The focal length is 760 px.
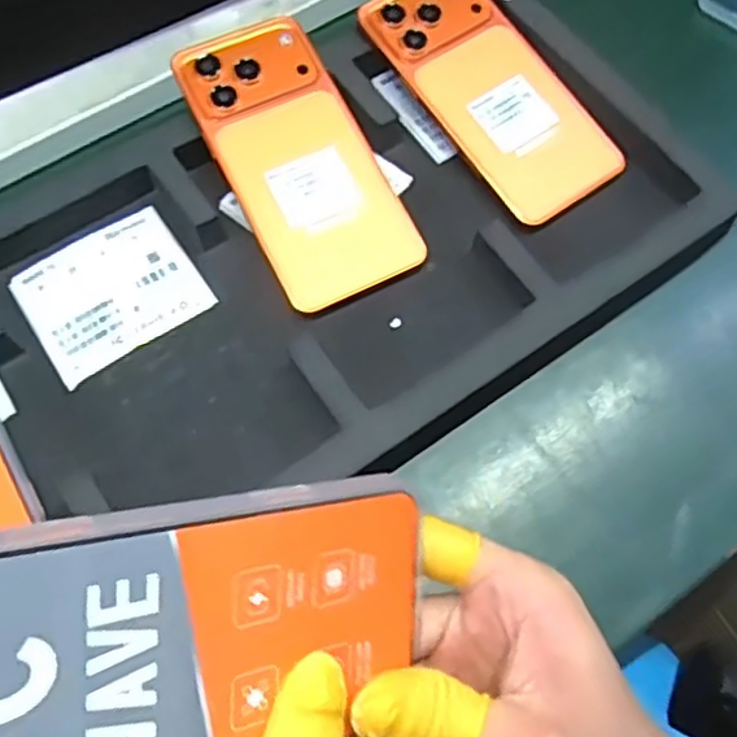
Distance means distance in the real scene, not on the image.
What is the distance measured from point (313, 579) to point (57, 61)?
36.2cm

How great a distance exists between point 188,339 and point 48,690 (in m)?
0.230

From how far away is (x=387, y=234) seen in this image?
0.392m

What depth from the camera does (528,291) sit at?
0.371m

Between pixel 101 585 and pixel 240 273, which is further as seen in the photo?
pixel 240 273

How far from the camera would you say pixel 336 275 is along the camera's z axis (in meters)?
0.384

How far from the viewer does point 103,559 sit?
0.177 m

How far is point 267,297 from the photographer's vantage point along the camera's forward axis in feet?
1.279

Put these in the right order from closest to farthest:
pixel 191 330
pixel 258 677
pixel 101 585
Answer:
pixel 101 585 → pixel 258 677 → pixel 191 330

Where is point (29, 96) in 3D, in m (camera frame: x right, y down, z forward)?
(-0.194, -0.155, 0.436)

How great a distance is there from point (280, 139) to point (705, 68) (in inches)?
11.09

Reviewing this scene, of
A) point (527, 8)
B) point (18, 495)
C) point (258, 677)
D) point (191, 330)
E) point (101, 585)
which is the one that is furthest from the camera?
point (527, 8)

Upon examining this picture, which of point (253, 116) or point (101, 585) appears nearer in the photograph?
point (101, 585)

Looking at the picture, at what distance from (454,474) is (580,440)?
0.215 ft

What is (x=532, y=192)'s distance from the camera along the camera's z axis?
40.1 centimetres

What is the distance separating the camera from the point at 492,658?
25.3 cm

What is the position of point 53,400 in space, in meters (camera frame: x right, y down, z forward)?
(-0.151, 0.015, 0.369)

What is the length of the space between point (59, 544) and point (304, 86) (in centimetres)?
31.0

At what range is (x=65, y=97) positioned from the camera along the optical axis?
0.436m

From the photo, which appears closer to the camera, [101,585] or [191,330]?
[101,585]

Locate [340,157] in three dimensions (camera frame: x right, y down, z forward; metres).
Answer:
(-0.015, -0.112, 0.400)

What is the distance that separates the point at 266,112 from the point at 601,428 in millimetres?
242

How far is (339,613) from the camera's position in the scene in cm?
22.1
